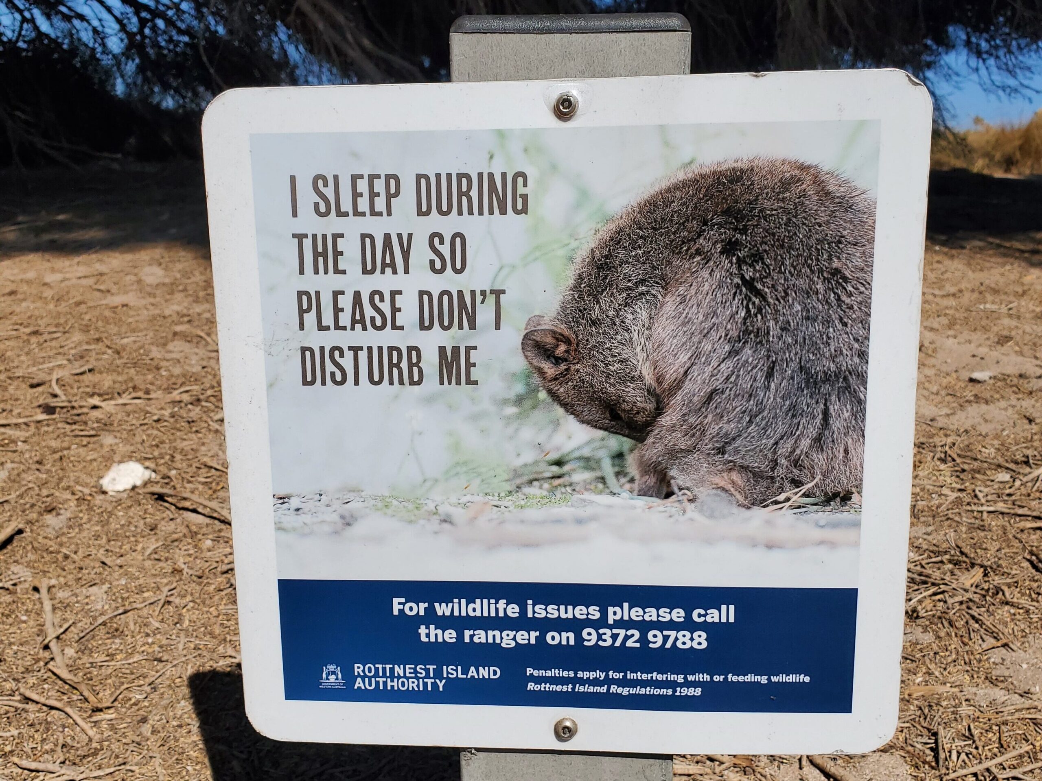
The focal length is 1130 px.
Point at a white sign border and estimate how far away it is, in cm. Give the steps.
Location: (593, 112)
Edges: (223, 377), (911, 408)
Size in pixels = sqrt((911 - 223)**2 + (408 - 377)**2) = 689 px
Actual size ~ 29.0 cm
Distance from the camera = focal length * actual size / size in pixels = 1130 * 29.0 / 689 = 47.6 cm
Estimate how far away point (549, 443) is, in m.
0.48
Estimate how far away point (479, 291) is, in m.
0.47
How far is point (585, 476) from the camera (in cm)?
48.2
